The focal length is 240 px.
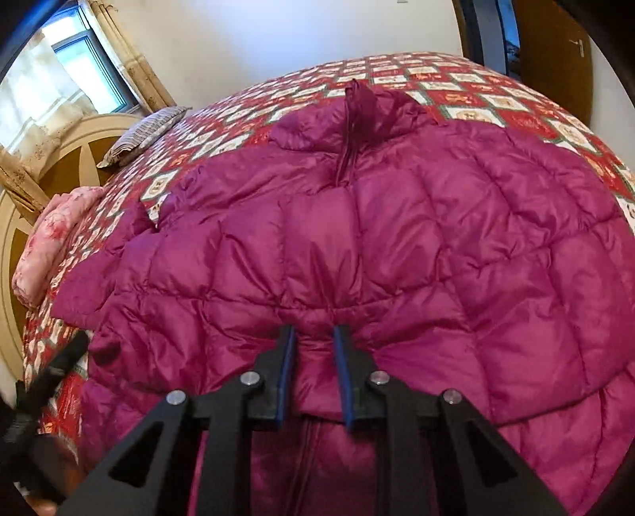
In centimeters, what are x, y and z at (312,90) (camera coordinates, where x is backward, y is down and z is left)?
(-46.4, -43.0, -0.3)

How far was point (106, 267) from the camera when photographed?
0.653 ft

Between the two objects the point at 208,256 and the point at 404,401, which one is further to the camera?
the point at 208,256

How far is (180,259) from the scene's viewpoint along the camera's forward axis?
165mm

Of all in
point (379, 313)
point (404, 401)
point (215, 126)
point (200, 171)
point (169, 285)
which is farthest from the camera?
point (215, 126)

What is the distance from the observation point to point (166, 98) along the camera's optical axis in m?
1.27

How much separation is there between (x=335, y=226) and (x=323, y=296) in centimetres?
4.6

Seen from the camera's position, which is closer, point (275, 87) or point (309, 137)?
point (309, 137)

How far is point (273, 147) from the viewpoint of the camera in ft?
0.81

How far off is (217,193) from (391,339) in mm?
203

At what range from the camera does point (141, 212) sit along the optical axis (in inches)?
9.28

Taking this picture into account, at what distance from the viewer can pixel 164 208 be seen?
0.24 meters

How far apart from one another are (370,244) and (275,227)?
0.212 ft

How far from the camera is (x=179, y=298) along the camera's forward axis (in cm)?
14.8

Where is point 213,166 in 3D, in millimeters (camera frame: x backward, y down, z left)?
(-245, -119, 112)

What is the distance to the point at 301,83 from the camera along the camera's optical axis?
1.875 ft

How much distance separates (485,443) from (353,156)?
22.2 centimetres

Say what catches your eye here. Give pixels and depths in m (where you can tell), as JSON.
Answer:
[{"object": "collar", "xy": [357, 103], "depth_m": 0.190}, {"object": "bed", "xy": [495, 99]}, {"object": "curved cream headboard", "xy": [79, 158]}]
